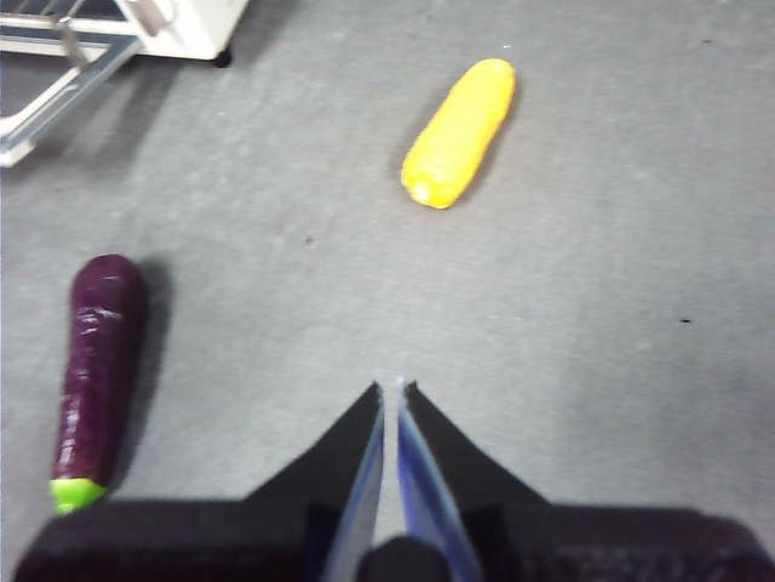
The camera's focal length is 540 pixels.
In pixel coordinates where y counts downward from the top row, which of the yellow fruit @ <445, 157> or the eggplant has the larger y value? Answer: The eggplant.
Which way would you flick the eggplant, right or left from the camera's view, to widen its gap to the yellow fruit @ <445, 157>? Answer: Left.
If a robot used the yellow fruit @ <445, 157>'s position as its estimate of where the eggplant is, which way would that estimate be off in the image, left or right? Answer: Right.
After rotating the image 180 degrees, would the yellow fruit @ <445, 157> be shown lower than the eggplant? Answer: Yes.
